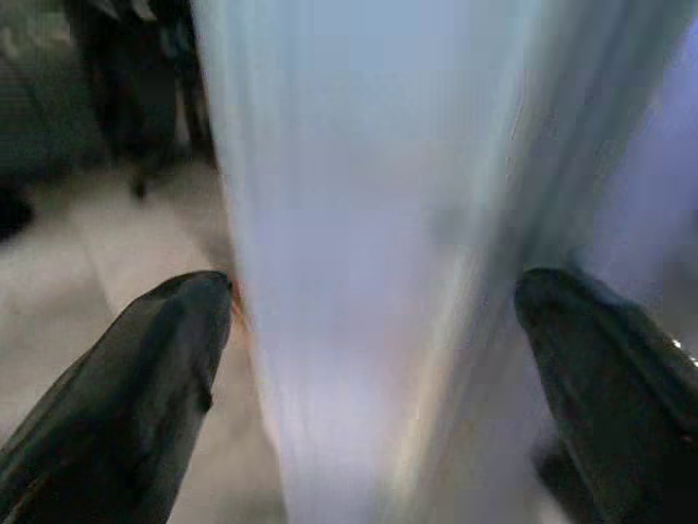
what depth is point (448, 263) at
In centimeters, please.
11.3 centimeters or so.
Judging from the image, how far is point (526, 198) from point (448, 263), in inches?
roughly 1.1 inches
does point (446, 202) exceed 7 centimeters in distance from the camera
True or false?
true
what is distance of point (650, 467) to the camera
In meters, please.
0.062 meters.
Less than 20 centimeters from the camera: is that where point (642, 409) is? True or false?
true
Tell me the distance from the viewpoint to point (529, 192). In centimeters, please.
Depth: 9.1 centimeters.
